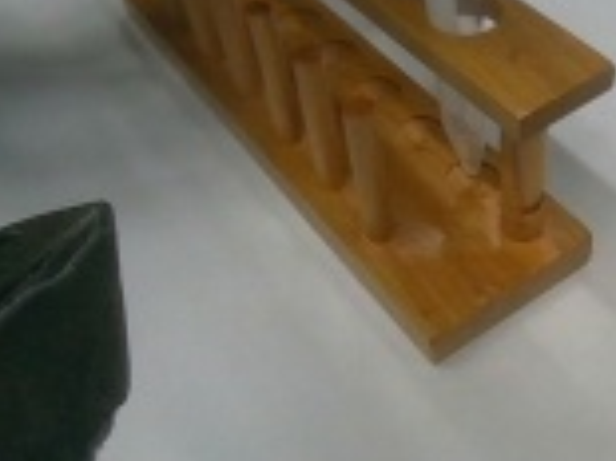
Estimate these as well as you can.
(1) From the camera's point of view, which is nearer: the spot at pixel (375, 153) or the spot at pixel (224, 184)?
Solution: The spot at pixel (375, 153).
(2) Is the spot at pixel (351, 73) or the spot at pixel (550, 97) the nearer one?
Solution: The spot at pixel (550, 97).
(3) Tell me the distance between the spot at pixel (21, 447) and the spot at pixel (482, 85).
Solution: ~17.5 cm.
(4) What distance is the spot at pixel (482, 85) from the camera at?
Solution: ~22.6 cm.
